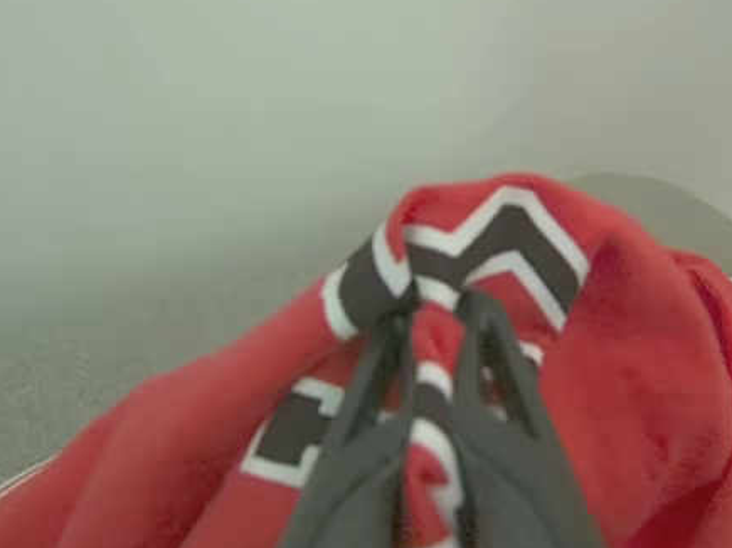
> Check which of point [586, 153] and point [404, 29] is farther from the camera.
Point [586, 153]
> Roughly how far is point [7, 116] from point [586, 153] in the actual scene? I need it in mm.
Roughly 535 mm
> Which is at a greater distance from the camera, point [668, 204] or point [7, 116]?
Point [668, 204]
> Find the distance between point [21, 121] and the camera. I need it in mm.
Roughly 489 mm
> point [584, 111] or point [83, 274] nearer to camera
Point [83, 274]
